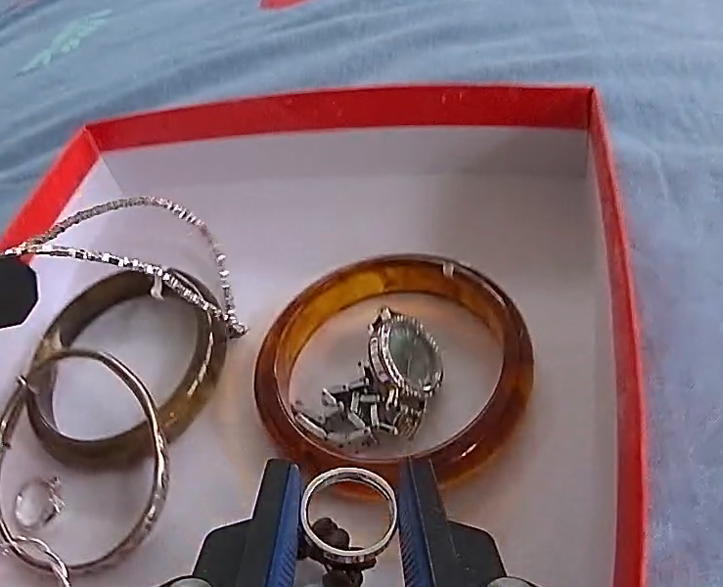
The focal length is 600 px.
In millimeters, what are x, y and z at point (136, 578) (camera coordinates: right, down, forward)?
(-61, 77, 142)

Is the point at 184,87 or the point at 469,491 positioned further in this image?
the point at 184,87

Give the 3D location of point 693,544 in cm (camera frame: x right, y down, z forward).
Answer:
(7.8, 5.8, 11.7)

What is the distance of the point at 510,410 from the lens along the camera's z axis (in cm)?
14.3

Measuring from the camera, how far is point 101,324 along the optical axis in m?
0.203

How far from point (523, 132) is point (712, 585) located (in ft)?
0.486

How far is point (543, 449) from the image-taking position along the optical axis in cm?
14.4

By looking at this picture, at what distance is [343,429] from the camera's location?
15.2cm

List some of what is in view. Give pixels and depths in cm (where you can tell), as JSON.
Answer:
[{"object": "watch", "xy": [404, 356], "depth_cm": 15.5}, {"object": "thin silver hoop", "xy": [140, 508]}, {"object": "silver ring", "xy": [347, 542]}]

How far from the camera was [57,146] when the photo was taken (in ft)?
0.975

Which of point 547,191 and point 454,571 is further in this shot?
point 547,191

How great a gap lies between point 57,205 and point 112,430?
0.100 meters

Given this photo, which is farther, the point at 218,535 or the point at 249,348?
the point at 249,348

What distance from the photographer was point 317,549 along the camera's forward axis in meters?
0.126

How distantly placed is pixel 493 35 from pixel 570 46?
40mm

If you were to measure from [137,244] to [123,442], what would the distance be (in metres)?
0.095

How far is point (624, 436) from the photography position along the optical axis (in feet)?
0.375

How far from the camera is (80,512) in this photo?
0.516ft
